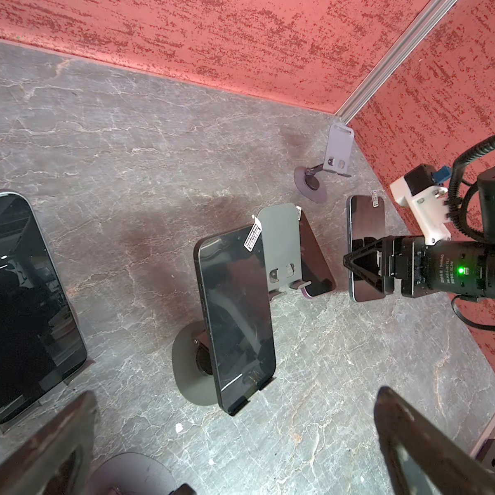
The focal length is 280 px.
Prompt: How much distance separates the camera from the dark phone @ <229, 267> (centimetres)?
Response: Depth: 23.0 centimetres.

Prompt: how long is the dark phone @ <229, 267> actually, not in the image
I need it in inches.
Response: That's around 5.7 inches.

